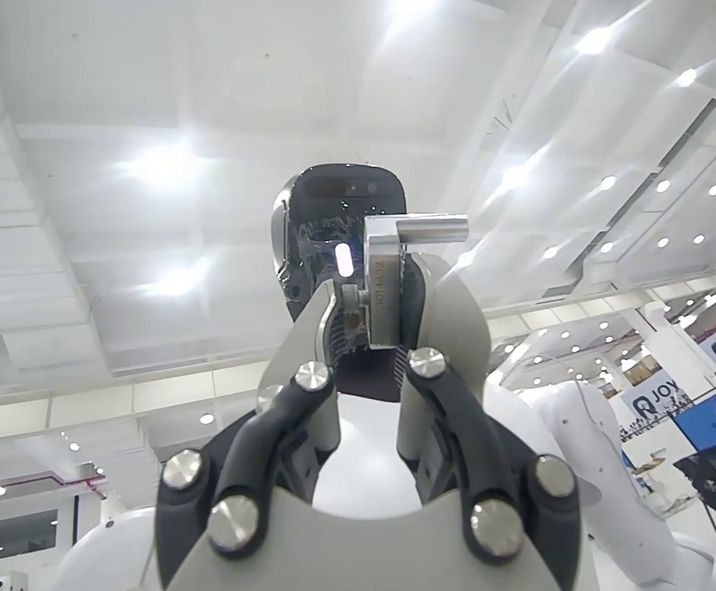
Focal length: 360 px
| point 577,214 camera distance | 4.86 m. |
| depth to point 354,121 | 3.35 m. |
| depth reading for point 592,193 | 4.65 m. |
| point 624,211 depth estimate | 5.08 m. |
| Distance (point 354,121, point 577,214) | 3.49 m. |
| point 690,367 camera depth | 4.61 m. |
